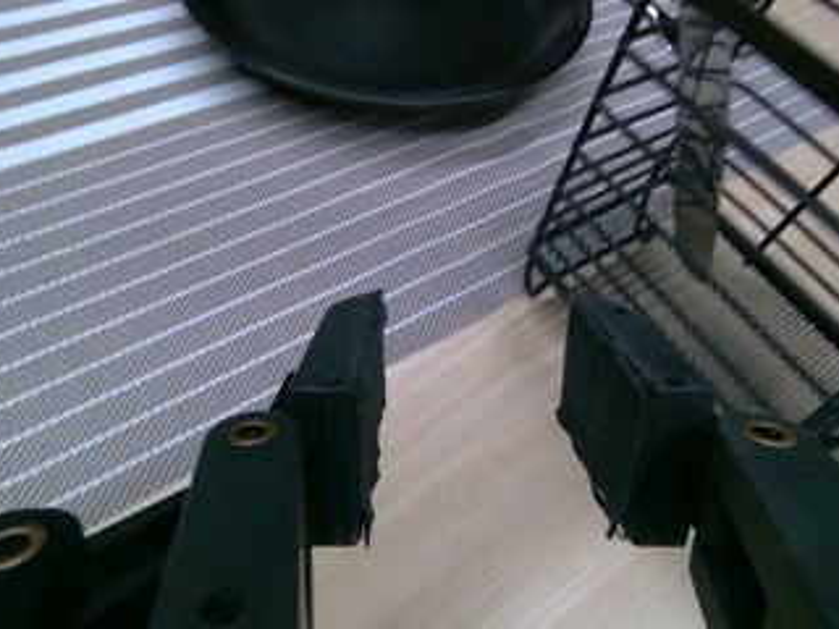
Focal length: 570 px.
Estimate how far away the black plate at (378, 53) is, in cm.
26.2
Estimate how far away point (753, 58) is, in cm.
33.8
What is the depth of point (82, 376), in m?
0.19
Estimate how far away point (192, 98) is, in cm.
26.0
